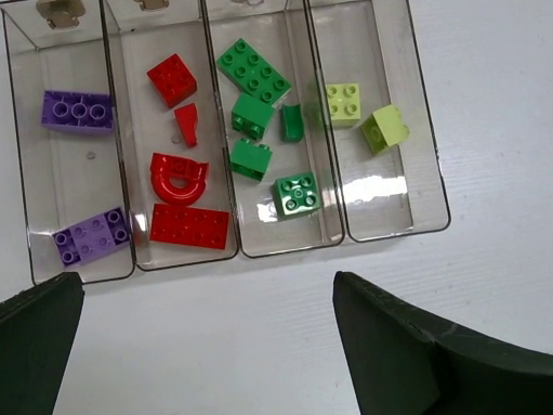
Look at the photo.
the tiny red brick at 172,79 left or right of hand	left
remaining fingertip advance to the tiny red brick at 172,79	0.250 meters
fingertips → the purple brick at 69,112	0.273 meters
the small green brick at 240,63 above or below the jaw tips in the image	above
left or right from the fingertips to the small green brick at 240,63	right
